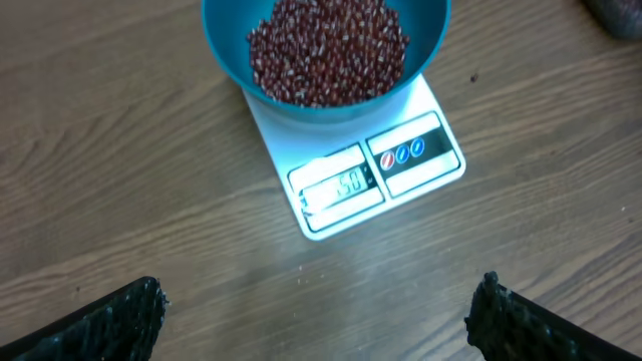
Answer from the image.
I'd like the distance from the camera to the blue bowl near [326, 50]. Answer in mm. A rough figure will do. 261 mm or so.
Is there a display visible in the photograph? Yes, there is.
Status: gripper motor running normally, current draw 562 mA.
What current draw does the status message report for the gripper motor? 562 mA
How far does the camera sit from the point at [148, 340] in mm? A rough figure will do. Estimated at 89 mm.
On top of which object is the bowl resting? The white digital scale
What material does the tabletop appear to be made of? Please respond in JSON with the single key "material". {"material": "wood"}
